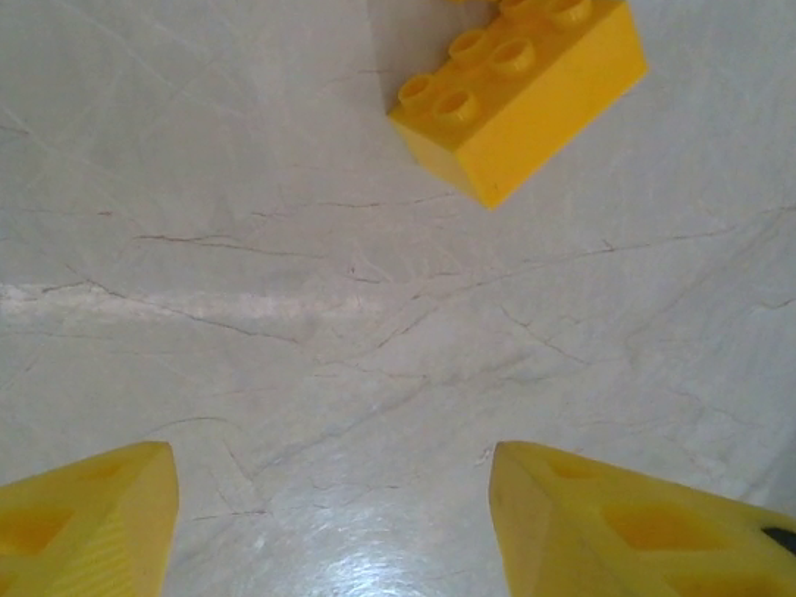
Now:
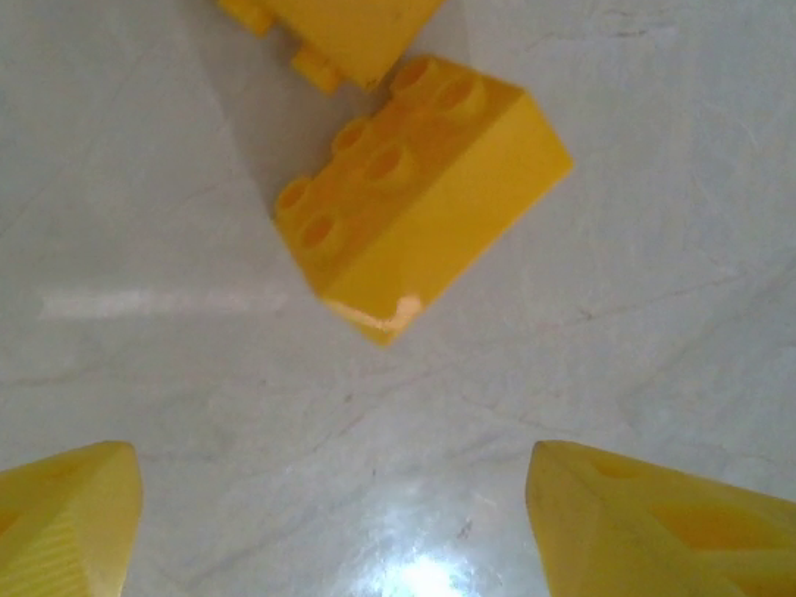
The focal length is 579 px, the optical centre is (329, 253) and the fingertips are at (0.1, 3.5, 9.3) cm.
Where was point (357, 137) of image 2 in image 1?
[474, 42]
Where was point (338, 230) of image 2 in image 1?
[471, 102]
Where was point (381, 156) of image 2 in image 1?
[506, 47]
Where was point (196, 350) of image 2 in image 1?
[305, 229]
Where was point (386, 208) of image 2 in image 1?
[508, 87]
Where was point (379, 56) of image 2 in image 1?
out of view
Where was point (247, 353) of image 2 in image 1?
[344, 239]
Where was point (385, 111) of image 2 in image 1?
[495, 24]
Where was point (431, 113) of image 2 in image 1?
[544, 18]
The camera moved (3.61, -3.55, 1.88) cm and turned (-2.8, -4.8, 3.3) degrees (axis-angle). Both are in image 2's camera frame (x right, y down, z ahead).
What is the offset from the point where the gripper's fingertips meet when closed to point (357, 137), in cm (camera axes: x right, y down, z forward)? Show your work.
Same point in image 1: (474, 42)
Lens distortion: small
Corrected for the turn = (474, 42) rotated by (2.8, 4.8, -3.3) degrees = (516, -6)
Parallax in x = 516 - 357 = 159 px
Pixels from centre = 516 - 329 = 187 px
Depth = (focal length * move right - pixels from centre * move ahead) / parallax = (579 * 3.61 - 187 * 1.88) / 159 = (2090.19 - 351.56) / 159 = 1738.63 / 159 = 10.9 cm
Right of the camera = (x - centre x) * depth / focal length = (357 - 329) * 10.9 / 579 = 0.5 cm
Down from the camera = (y - centre y) * depth / focal length = (137 - 253) * 10.9 / 579 = -2.2 cm
Offset = (right, down, depth) - fingertips = (0.5, -2.2, 10.9) - (0.1, 3.5, 9.3) = (0.4, -5.7, 1.6) cm
Would the fingertips close on that exact spot? no
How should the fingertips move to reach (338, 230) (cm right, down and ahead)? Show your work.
Same point in image 1: (471, 102)
Lens distortion: small
Corrected for the turn = (471, 102) rotated by (2.8, 4.8, -3.3) degrees = (516, 58)
Parallax in x = 516 - 338 = 178 px
Pixels from centre = 516 - 329 = 187 px
Depth = (focal length * move right - pixels from centre * move ahead) / parallax = (579 * 3.61 - 187 * 1.88) / 178 = (2090.19 - 351.56) / 178 = 1738.63 / 178 = 9.8 cm
Right of the camera = (x - centre x) * depth / focal length = (338 - 329) * 9.8 / 579 = 0.2 cm
Down from the camera = (y - centre y) * depth / focal length = (230 - 253) * 9.8 / 579 = -0.4 cm
Offset = (right, down, depth) - fingertips = (0.2, -0.4, 9.8) - (0.1, 3.5, 9.3) = (0.1, -3.9, 0.5) cm
Would the fingertips close on that exact spot? no
